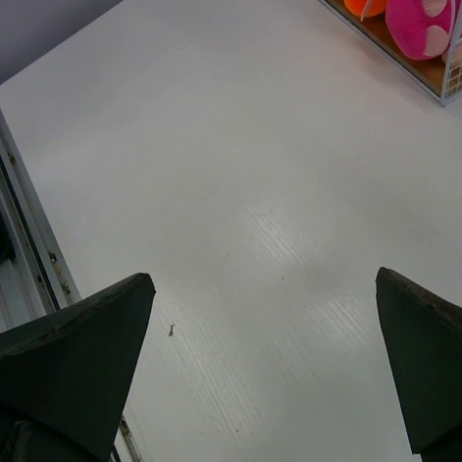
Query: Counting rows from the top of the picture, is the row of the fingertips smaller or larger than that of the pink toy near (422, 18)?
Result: Larger
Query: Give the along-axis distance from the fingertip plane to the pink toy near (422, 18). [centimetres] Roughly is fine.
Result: 31 centimetres
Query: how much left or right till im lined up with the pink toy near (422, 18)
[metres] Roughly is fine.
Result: Right 0.15 metres
